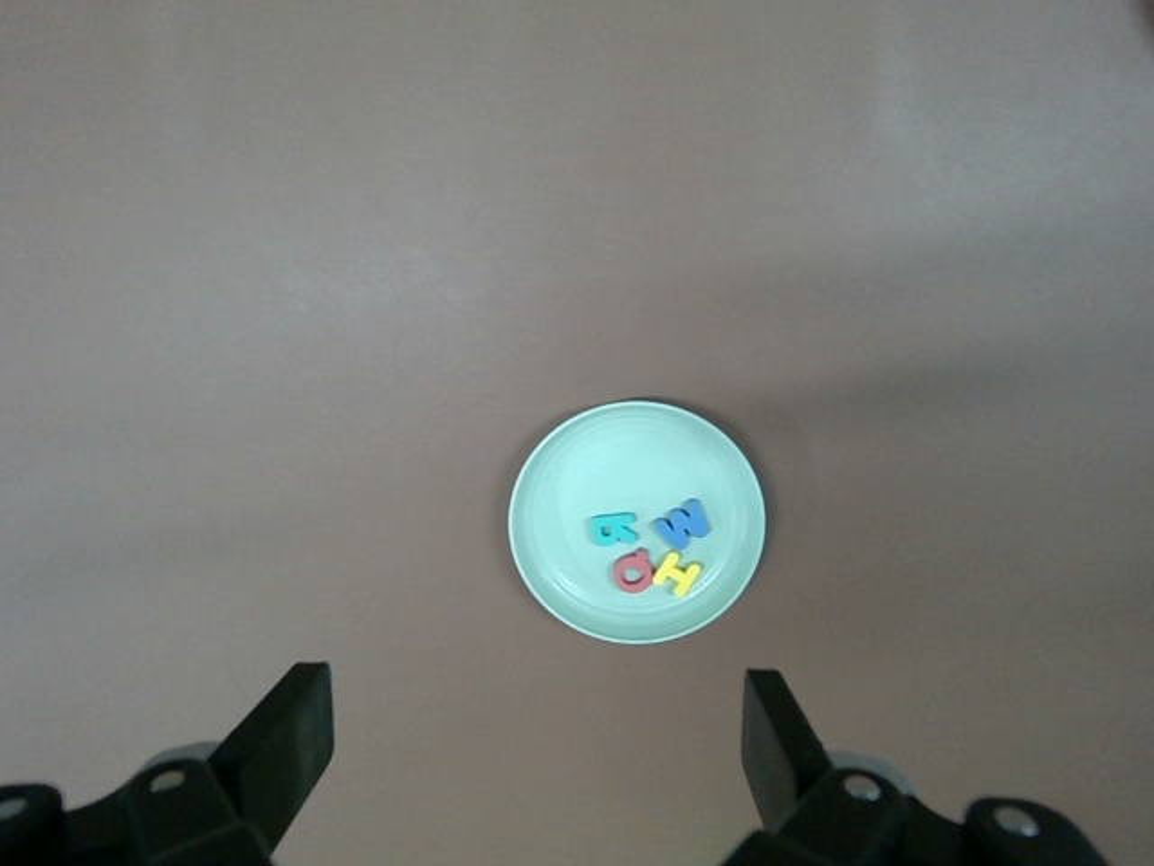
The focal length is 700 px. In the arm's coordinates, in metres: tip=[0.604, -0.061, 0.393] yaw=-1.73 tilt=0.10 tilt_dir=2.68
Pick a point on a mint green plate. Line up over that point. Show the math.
Mint green plate: at (635, 520)
Spot straight below the gripper: (584, 427)
Gap right in the image ≈ 0.040 m
Gap up in the image ≈ -0.078 m
Image right, in the arm's axes = (cos(yaw), sin(yaw)) = (cos(-1.73), sin(-1.73)) = (-0.159, -0.987)
Image up, in the arm's axes = (-sin(yaw), cos(yaw)) = (0.987, -0.159)
Move = gap right · image right + gap up · image up = 0.040 · (-0.159, -0.987) + (-0.078) · (0.987, -0.159) = (-0.083, -0.027) m
New position = tip + move = (0.604, -0.061) + (-0.083, -0.027) = (0.521, -0.088) m
Length of the move = √((-0.083)² + (-0.027)²) = 0.087 m
Already lined up (within 0.02 m)? 0.087 ≥ 0.02, so no
